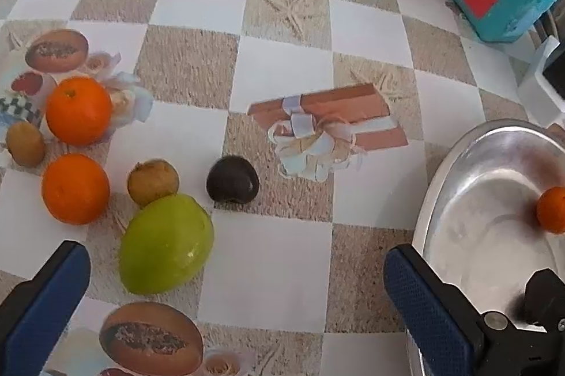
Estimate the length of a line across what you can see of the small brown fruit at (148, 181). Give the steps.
Real size ≈ 2.6 cm
Edge pixels: (128, 190), (176, 170)
Size in pixels = √((176 - 128)² + (190 - 170)²) = 52 px
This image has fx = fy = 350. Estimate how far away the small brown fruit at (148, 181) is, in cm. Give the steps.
Distance from the camera = focal length × real size / size in pixels = 350 × 2.6 / 52 = 17.5 cm
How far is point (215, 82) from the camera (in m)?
0.223
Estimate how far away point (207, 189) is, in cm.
18.2
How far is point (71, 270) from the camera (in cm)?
9.1
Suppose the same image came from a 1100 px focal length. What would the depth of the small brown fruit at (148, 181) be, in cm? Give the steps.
Distance from the camera = focal length × real size / size in pixels = 1100 × 2.6 / 52 = 55.0 cm
